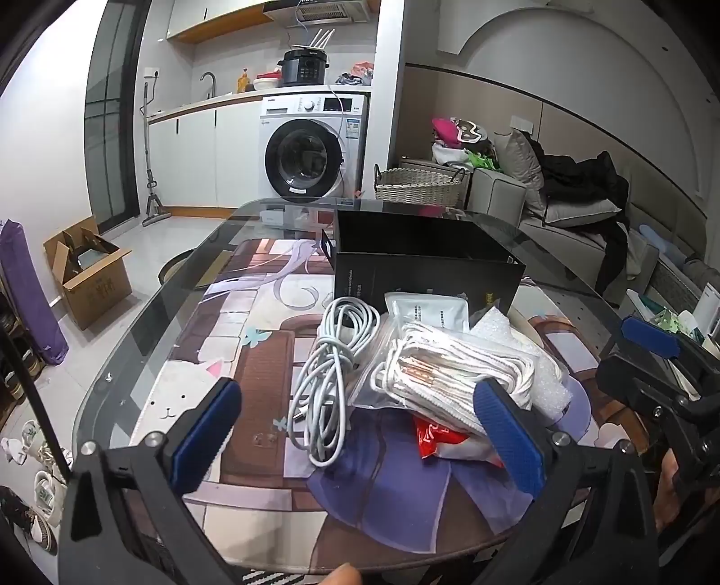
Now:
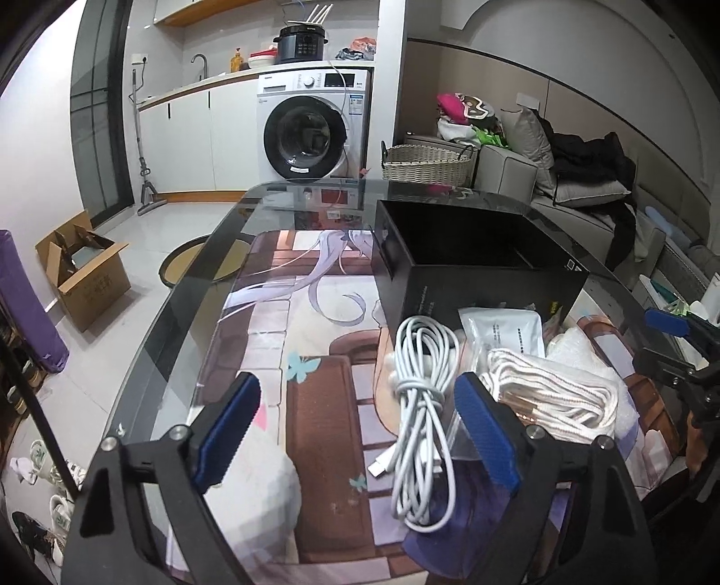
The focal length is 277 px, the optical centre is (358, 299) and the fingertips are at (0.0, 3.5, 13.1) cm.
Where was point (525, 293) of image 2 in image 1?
[458, 283]
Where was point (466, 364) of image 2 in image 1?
[385, 335]
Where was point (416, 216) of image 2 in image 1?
[361, 219]
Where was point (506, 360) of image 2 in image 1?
[414, 330]
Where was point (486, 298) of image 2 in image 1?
[417, 286]
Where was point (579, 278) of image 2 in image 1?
[516, 271]
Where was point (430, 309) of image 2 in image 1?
[358, 292]
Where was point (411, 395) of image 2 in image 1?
[321, 348]
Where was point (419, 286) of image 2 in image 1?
[346, 271]
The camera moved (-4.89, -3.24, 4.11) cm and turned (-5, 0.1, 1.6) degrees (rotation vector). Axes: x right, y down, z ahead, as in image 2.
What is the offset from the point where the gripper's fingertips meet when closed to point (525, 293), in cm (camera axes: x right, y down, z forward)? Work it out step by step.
In image 1: (458, 283)
Lens distortion: too large to triangulate
Depth ≈ 18.7 cm
Right of the camera ≈ 12.9 cm
Down from the camera ≈ -0.4 cm
From the fingertips = (right, down, depth) − fingertips = (12.9, -0.4, 18.7) − (0.0, 3.5, 13.1) = (12.9, -3.9, 5.6) cm
Between the fingers? no
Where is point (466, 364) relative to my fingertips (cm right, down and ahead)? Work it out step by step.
In image 1: (385, 335)
Lens distortion: too large to triangulate
Depth ≈ 16.4 cm
Right of the camera ≈ 6.9 cm
Down from the camera ≈ 4.1 cm
From the fingertips = (right, down, depth) − fingertips = (6.9, 4.1, 16.4) − (0.0, 3.5, 13.1) = (6.9, 0.6, 3.3) cm
Between the fingers? no
